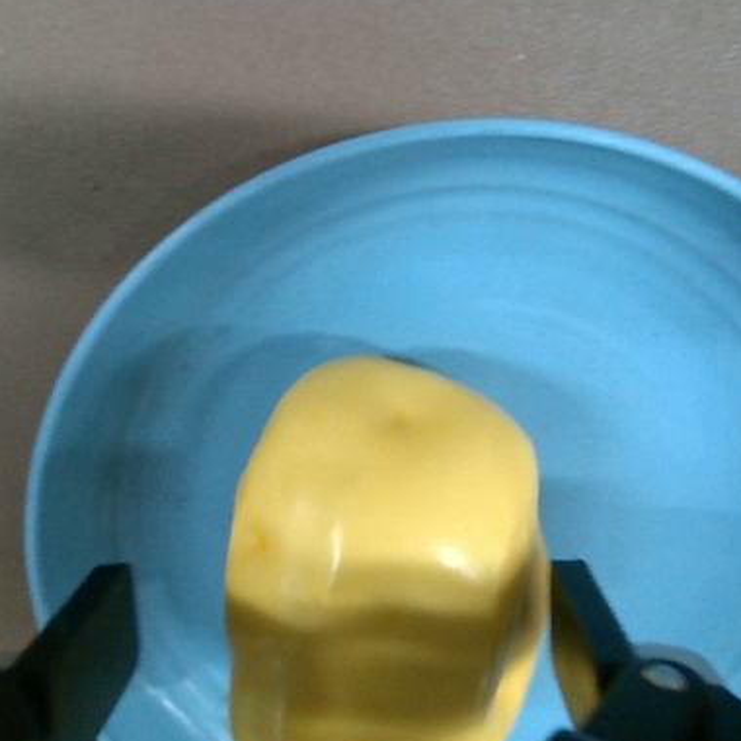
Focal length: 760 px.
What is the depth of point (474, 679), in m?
0.14
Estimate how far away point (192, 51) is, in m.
0.17
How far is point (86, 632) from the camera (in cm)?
12.9
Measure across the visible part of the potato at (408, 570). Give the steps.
True size ≈ 6.6 cm
Edge pixels: (227, 570), (550, 570)
Size in the image = 550 − 227 = 323 px
